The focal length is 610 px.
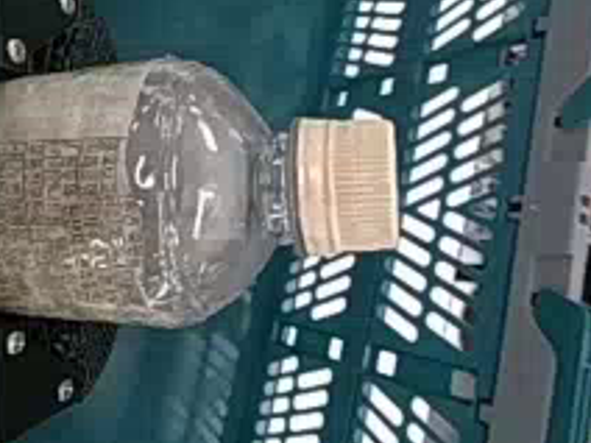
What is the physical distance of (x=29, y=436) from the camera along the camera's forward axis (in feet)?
1.192

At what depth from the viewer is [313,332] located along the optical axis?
15.51 inches

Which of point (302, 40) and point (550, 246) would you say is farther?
point (302, 40)

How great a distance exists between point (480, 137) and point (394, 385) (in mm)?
139

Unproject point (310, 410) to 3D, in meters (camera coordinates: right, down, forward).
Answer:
(0.010, 0.115, 0.374)

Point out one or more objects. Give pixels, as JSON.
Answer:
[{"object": "cream-capped bottle", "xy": [210, 196]}]

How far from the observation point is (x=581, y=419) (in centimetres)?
24.0

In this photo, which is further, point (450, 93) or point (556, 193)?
point (450, 93)

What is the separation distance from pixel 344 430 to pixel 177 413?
12.1 cm

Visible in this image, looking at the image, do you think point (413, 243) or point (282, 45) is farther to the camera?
point (282, 45)

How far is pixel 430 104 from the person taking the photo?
0.350 m

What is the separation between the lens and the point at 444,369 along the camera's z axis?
30.1 centimetres

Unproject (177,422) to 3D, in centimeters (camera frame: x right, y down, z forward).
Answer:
(-7.7, 13.1, 40.7)

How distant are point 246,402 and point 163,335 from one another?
7.9 cm

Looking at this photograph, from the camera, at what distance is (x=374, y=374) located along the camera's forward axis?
33.6 cm

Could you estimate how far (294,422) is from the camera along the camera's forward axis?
1.262 ft

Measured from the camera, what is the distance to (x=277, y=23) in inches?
17.43

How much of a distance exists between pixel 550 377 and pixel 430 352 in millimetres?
69
